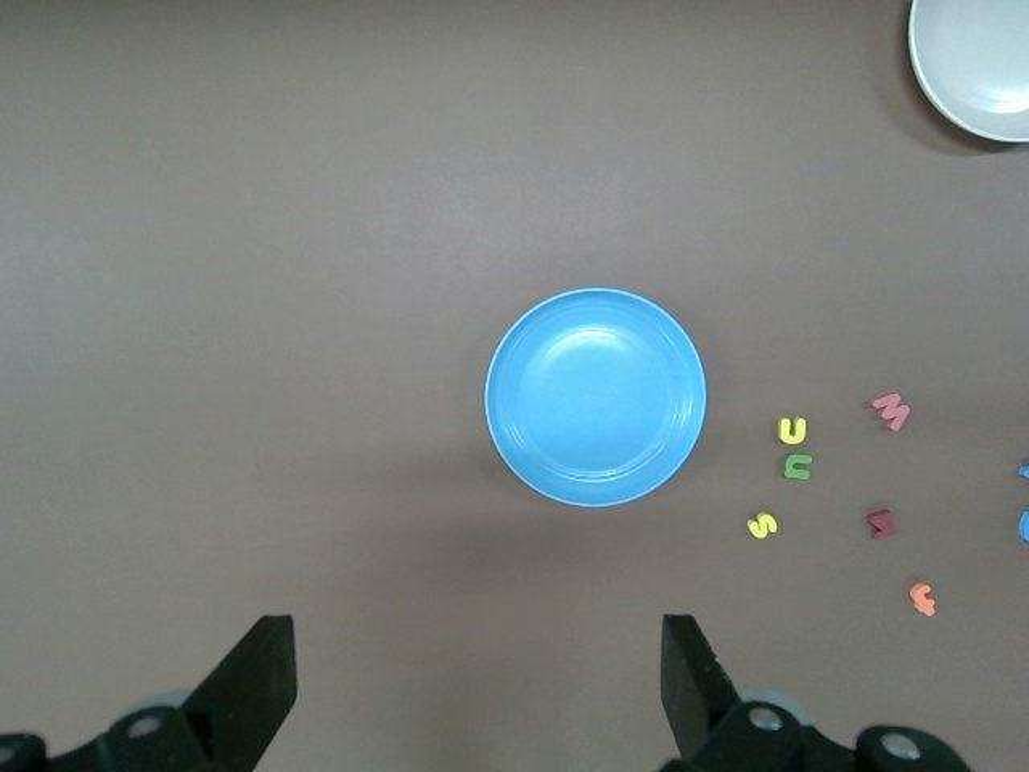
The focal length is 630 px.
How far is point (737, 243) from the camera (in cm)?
56.1
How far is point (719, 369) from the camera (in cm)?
57.6
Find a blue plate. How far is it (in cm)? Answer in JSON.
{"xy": [595, 381], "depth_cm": 57.5}
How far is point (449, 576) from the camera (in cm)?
60.6
